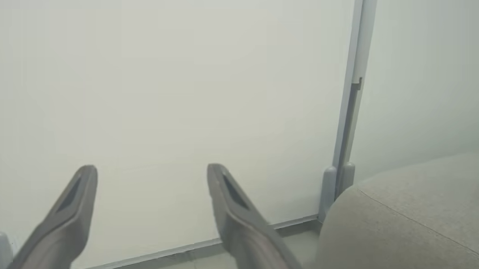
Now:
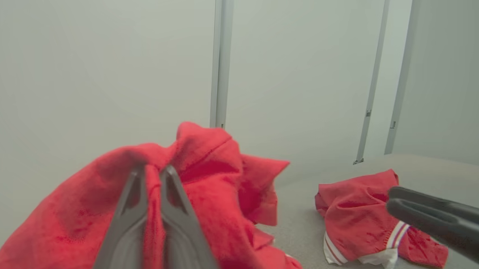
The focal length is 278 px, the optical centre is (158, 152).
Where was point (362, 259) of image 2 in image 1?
out of view
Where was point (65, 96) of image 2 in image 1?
[180, 49]
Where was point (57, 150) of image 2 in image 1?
[171, 108]
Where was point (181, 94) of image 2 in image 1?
[308, 42]
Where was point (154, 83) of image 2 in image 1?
[277, 30]
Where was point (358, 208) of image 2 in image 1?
out of view
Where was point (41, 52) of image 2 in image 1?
[156, 1]
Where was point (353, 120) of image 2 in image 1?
out of view
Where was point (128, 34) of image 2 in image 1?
out of view
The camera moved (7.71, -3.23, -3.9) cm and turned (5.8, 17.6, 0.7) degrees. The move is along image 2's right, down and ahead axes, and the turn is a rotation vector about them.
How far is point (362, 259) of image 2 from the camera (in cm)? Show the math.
Same point in image 1: out of view, so can't triangulate
Depth by eye: about 45.2 cm
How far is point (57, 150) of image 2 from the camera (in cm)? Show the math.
Same point in image 1: (171, 108)
Lens distortion: small
Corrected for the turn = (171, 108) rotated by (-5.8, -17.6, -0.7) degrees = (84, 136)
Disparity in x = 84 - 57 = 27 px
Pixels from centre = 84 - 158 = -74 px
Depth = (focal length * move right - pixels from centre * move ahead) / disparity = (278 * 7.71 - (-74) * (-3.9)) / 27 = (2143.38 - 288.6) / 27 = 1854.78 / 27 = 68.7 cm
